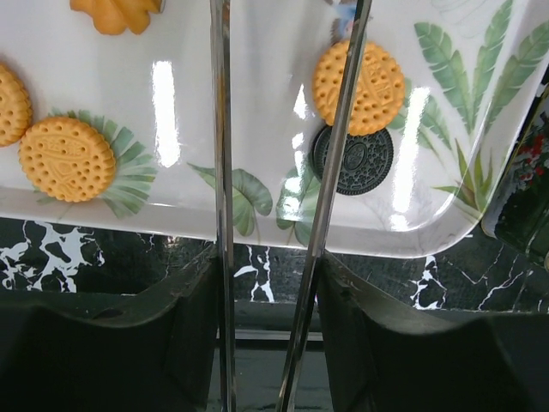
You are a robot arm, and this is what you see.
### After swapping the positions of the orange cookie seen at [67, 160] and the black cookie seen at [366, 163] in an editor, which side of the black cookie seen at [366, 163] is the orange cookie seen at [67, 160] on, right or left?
right

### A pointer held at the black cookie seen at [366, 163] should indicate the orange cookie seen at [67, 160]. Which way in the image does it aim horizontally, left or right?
left

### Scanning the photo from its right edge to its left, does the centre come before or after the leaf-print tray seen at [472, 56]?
after

